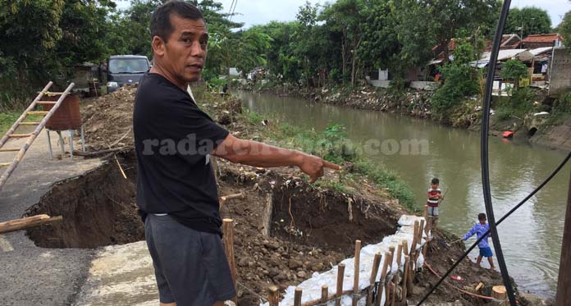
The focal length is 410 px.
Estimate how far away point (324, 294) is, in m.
3.414
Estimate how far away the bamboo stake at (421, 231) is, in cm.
484.6
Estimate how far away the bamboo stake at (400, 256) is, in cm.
430.9
